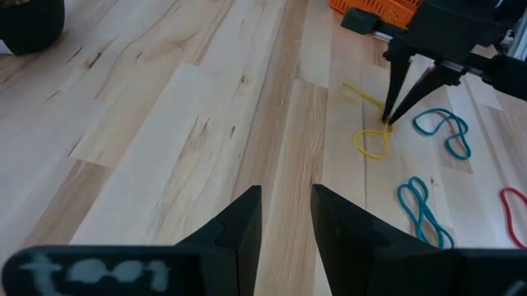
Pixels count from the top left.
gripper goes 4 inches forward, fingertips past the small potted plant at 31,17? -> No.
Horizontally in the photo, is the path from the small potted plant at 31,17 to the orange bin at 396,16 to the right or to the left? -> Right.
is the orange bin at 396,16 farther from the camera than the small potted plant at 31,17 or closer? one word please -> Farther.
